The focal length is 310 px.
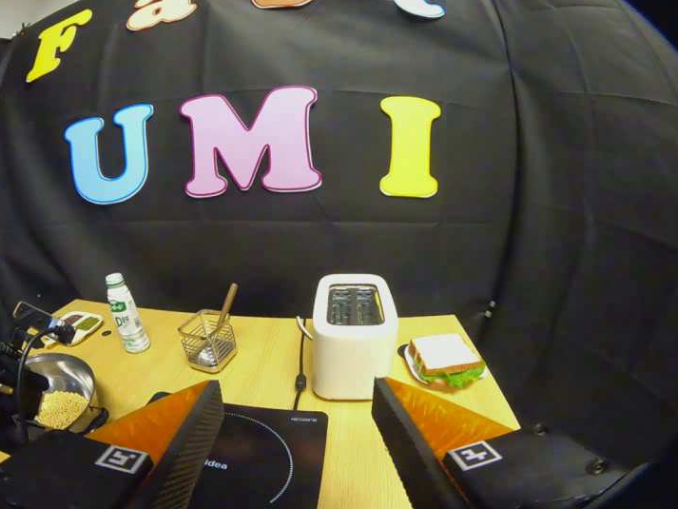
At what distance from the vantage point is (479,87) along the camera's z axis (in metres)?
0.723

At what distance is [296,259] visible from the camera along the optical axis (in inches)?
32.52

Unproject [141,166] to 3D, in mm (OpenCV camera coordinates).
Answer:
(-544, -281, 690)

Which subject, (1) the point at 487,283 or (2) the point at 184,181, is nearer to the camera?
(2) the point at 184,181

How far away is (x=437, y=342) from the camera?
1.718ft

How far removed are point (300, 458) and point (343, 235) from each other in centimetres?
62.8

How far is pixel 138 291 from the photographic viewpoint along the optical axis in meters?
0.810

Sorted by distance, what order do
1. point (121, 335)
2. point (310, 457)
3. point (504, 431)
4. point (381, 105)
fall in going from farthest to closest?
point (381, 105) > point (121, 335) > point (310, 457) > point (504, 431)

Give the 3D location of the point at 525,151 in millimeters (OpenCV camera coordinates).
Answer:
(573, -338, 743)

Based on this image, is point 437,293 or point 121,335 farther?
point 437,293

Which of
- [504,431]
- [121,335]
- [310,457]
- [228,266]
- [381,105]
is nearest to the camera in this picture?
[504,431]

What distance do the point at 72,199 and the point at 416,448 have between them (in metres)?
1.092

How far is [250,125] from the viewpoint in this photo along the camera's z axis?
700 mm

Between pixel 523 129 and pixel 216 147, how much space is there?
89.7 centimetres

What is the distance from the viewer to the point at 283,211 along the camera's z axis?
78.4cm

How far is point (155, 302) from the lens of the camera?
0.828 m

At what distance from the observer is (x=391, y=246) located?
839 millimetres

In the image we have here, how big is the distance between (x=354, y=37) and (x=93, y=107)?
0.816 metres

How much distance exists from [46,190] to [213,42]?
754 millimetres

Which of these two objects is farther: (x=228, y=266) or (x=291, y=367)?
(x=228, y=266)

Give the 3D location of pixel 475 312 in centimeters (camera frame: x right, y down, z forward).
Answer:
(46.4, 21.7, 93.6)

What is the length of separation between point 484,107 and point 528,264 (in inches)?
21.06

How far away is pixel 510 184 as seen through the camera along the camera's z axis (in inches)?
32.20
